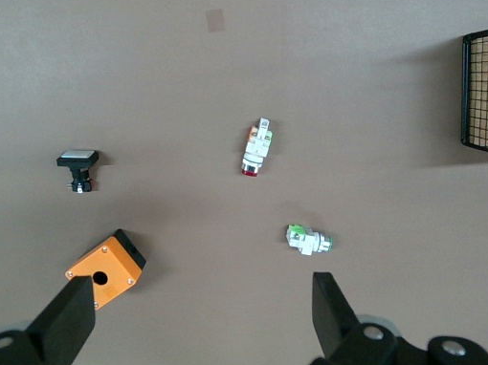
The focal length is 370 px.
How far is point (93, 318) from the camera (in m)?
0.150
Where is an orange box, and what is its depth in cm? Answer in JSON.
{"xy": [107, 268], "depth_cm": 52.0}
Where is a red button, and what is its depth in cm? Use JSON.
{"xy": [255, 148], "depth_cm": 52.1}
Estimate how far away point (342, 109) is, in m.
0.536
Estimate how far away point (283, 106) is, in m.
0.538
